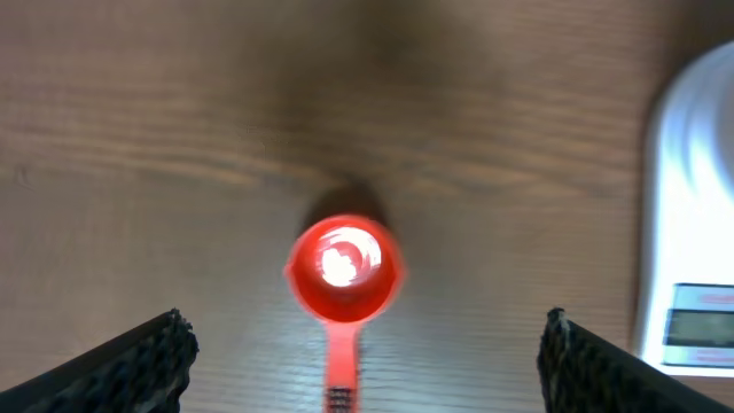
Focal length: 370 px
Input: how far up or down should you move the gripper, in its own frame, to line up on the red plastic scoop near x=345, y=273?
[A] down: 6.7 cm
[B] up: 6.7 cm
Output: [A] down: 6.7 cm
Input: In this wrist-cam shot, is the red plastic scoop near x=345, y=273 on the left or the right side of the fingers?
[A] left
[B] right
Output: [A] left
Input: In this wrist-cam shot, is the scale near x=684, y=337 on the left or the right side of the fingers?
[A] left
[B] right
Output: [B] right
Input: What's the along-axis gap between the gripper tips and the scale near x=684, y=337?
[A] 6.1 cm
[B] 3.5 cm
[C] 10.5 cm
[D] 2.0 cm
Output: [C] 10.5 cm
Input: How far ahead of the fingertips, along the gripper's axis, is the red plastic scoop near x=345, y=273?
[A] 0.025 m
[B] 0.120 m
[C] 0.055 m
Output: [B] 0.120 m
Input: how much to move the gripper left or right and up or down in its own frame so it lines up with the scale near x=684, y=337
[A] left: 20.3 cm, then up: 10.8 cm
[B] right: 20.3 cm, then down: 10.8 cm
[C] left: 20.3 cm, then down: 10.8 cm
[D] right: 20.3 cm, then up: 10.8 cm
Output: [B] right: 20.3 cm, then down: 10.8 cm
